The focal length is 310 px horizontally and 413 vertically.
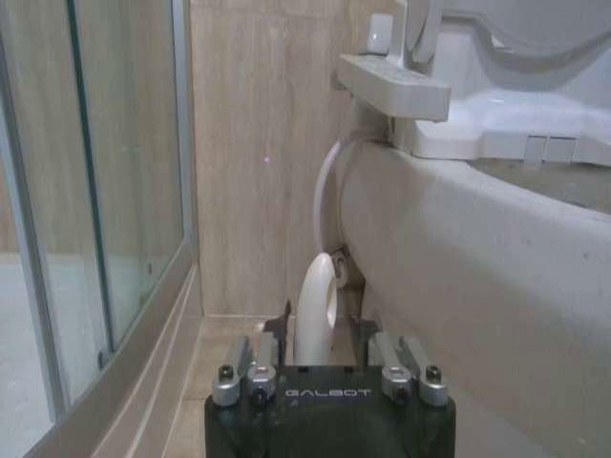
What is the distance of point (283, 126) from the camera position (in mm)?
745

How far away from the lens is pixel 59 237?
0.341m

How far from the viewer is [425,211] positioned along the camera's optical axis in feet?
1.251

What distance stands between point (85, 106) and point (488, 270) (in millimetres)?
460

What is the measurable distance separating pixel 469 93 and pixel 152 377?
1.983 feet

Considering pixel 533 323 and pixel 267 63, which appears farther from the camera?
pixel 267 63

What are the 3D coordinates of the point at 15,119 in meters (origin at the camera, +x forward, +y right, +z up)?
(0.297, -0.278, 0.080)

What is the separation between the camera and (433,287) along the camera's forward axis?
1.208ft

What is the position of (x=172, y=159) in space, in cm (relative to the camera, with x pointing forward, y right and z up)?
(67.4, -29.1, 11.6)

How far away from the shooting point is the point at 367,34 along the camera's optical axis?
2.013ft

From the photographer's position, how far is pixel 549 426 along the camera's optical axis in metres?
0.268

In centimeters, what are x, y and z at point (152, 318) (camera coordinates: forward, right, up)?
(55.8, -27.8, -11.8)

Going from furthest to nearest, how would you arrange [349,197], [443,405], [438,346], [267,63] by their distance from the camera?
1. [267,63]
2. [349,197]
3. [438,346]
4. [443,405]

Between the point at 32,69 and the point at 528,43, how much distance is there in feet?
2.001

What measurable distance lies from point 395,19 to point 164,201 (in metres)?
0.524

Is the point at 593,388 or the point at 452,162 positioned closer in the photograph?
the point at 593,388

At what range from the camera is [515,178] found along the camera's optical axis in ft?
1.502

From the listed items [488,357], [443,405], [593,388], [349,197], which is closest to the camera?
[443,405]

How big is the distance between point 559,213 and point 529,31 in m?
0.290

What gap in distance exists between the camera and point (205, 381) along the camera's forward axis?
633 millimetres

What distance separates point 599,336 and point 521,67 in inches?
13.66

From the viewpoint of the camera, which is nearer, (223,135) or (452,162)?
(452,162)

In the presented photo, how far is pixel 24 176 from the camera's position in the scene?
305 mm
